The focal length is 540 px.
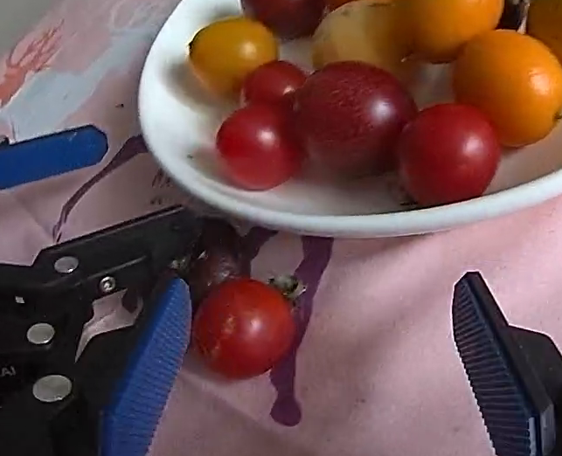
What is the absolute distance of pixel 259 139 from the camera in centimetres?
17.5

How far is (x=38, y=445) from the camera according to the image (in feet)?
0.226

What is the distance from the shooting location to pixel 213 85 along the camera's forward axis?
223 mm

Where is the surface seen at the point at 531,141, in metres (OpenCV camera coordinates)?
(0.075, -0.025, 0.148)

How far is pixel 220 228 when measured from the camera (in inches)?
7.36

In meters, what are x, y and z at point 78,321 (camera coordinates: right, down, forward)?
(-0.055, 0.027, 0.139)

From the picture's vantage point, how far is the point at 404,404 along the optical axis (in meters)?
0.139

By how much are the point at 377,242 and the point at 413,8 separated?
0.255ft

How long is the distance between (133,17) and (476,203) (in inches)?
13.15

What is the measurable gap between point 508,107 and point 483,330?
0.075m

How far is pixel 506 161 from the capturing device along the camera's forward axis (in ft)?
0.510

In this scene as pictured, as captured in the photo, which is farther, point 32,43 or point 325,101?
point 32,43

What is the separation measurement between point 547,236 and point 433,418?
0.063m

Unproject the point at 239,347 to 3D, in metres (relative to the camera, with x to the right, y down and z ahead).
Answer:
(-0.012, 0.034, 0.149)

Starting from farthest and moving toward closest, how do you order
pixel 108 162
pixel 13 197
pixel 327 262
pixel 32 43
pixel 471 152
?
pixel 32 43 > pixel 13 197 > pixel 108 162 > pixel 327 262 > pixel 471 152

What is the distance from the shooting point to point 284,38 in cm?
23.7

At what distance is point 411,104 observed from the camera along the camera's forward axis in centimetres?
15.9

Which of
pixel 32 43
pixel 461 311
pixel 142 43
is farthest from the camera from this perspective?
pixel 32 43

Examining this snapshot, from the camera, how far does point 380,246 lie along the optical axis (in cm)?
17.3

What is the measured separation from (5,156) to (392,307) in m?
0.164

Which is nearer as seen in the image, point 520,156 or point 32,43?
point 520,156

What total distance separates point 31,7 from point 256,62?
128.3cm

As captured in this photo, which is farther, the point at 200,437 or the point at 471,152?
the point at 200,437
